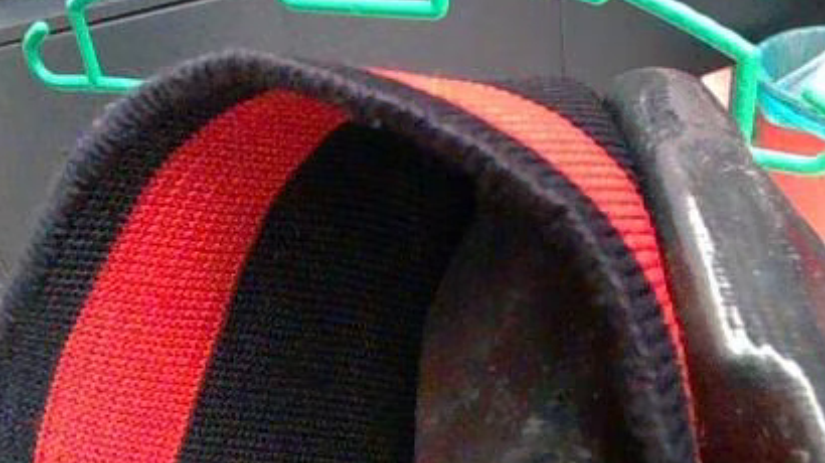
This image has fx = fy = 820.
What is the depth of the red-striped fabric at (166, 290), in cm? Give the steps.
True size ≈ 1.3 cm
Edge pixels: (107, 262), (224, 318)
Size in pixels = √((224 − 107)² + (318 − 262)²) = 130 px
Depth = focal length × true size / size in pixels = 820 × 1.3 / 130 = 8.2 cm
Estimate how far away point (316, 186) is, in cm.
8.2
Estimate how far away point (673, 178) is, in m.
0.068
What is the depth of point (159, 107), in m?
0.066
